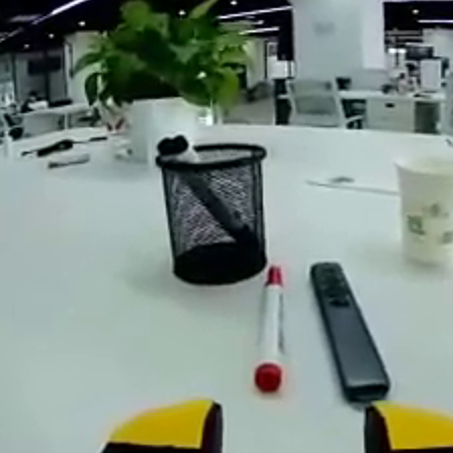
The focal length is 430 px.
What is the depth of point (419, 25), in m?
5.464
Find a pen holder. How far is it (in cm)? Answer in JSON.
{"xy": [213, 187], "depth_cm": 30.6}
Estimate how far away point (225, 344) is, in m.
0.254
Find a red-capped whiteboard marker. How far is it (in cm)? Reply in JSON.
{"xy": [272, 318], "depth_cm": 26.2}
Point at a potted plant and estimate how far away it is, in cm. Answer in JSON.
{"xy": [158, 69], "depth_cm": 72.0}
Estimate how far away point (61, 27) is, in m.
5.195
